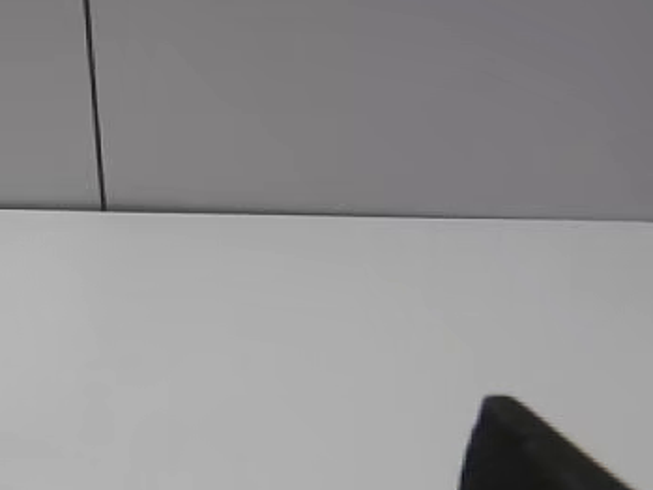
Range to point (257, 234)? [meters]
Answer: Its depth is about 0.585 meters.
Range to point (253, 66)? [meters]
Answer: Its depth is about 0.570 meters.
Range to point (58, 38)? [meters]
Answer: Its depth is about 0.551 meters.
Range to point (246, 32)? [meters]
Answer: Its depth is about 0.557 meters.
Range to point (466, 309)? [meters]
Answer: Its depth is about 0.534 meters.
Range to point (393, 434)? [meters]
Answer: Its depth is about 0.449 meters.
